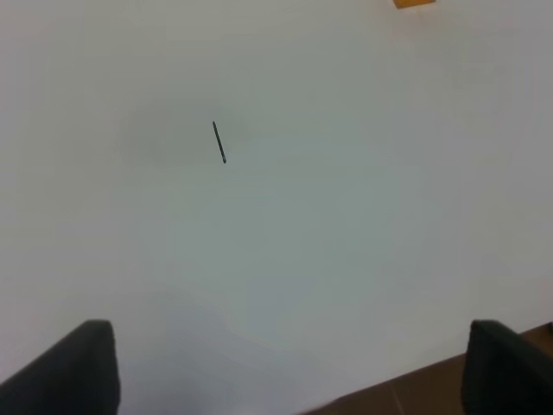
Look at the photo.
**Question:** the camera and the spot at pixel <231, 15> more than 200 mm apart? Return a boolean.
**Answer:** true

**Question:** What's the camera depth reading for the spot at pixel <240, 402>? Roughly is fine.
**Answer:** I'd say 327 mm.

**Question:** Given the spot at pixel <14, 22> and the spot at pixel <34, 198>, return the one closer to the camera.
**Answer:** The spot at pixel <34, 198>, by the look of it.

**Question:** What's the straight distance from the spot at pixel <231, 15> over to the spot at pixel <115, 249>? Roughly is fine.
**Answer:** Around 233 mm, point to point.

